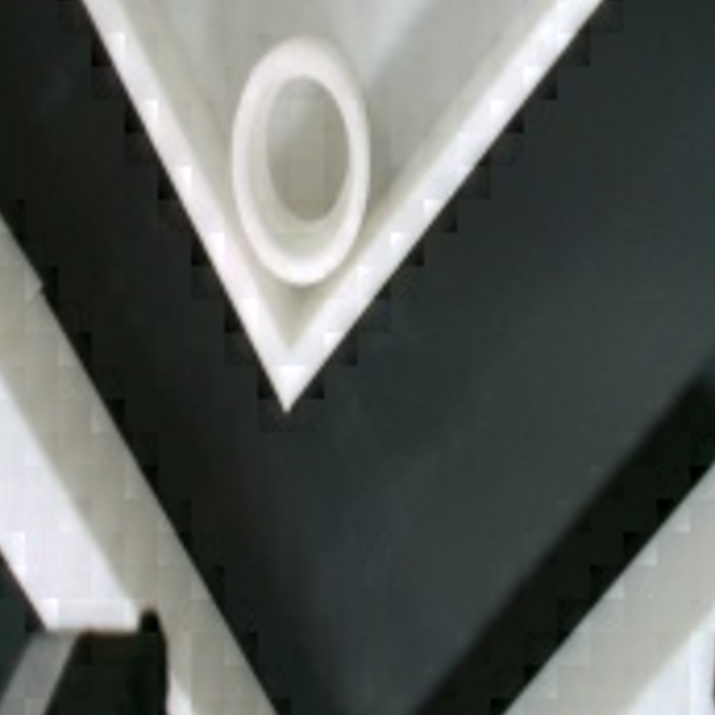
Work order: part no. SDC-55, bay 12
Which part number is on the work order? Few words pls Part no. SDC-55
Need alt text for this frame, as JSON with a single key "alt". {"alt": "Blurry close-up of a white ring-shaped piece inside a pointed white corner, with a dark surface around it"}
Is the distance from the camera to the point at (14, 613) greater than the distance to the point at (347, 76)? yep
I'd like the distance from the camera to the point at (255, 455). Report lengths in metres. ~0.203 m
Checking: how far is the round socket located at (301, 164) from my camera right now in metres? ~0.186 m
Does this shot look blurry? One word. Yes
Please report the distance between the lens and the point at (60, 376). Report lengths in metres. ~0.188 m
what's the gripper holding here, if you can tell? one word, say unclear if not Unclear
